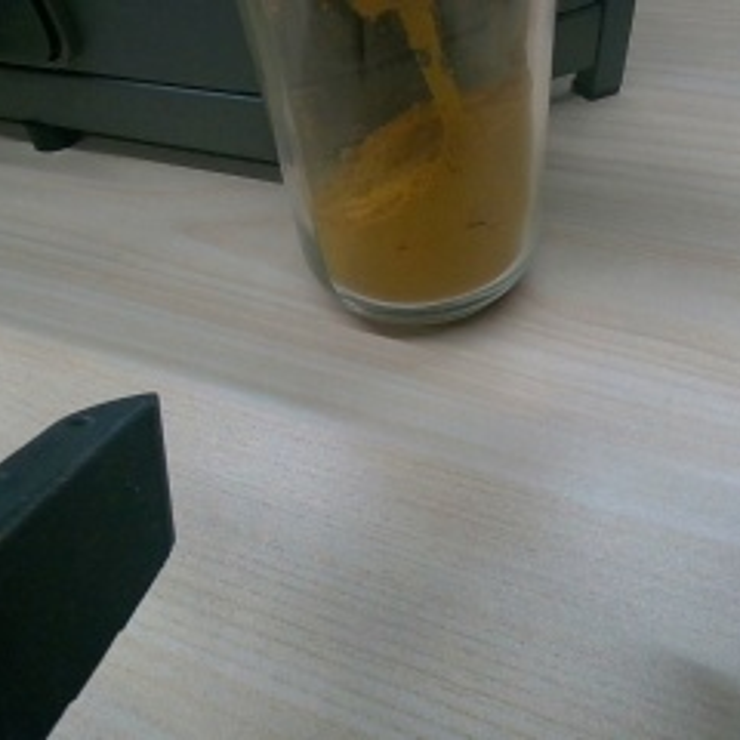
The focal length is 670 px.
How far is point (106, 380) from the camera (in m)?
0.158
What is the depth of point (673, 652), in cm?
11.0
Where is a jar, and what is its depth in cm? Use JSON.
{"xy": [402, 81], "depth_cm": 11.8}
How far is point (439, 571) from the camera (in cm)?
12.2
